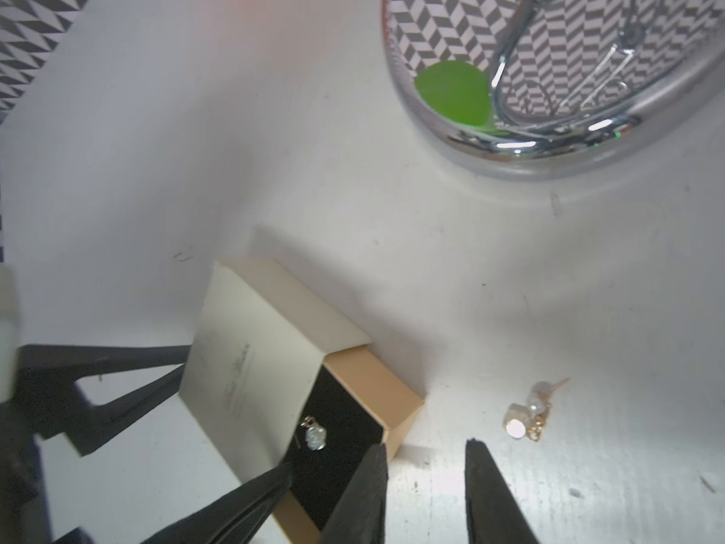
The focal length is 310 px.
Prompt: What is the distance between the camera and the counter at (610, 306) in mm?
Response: 105

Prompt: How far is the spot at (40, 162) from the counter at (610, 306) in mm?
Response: 606

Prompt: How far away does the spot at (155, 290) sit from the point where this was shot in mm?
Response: 271

